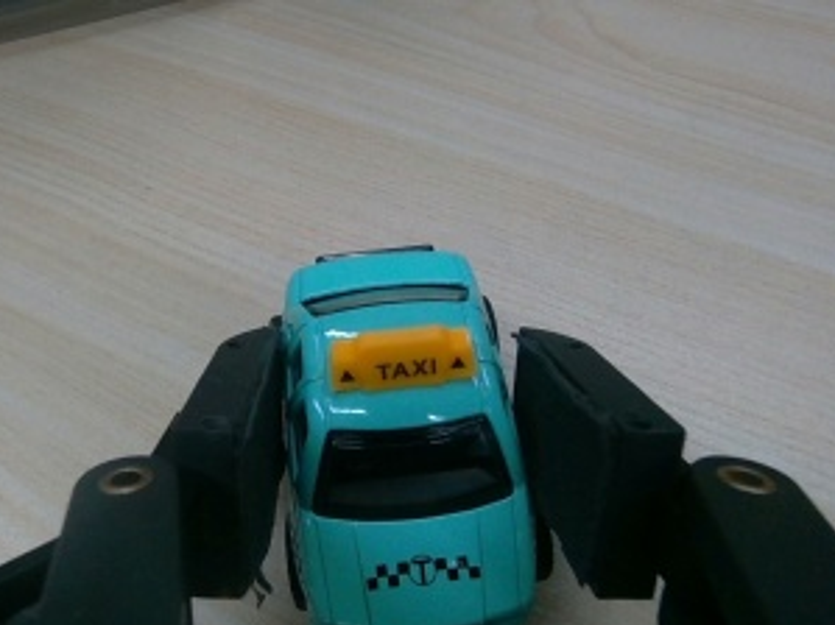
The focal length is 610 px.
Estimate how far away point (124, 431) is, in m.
0.120
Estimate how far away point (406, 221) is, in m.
0.140
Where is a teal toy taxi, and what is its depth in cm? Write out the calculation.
Pixel: (411, 565)
Opposite edges: (289, 455), (515, 441)
Size in the image = √((515 - 289)² + (455 - 441)²) = 226 px
True size ≈ 2.9 cm
Depth = focal length × true size / size in the image = 610 × 2.9 / 226 = 7.8 cm
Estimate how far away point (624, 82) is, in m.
0.158
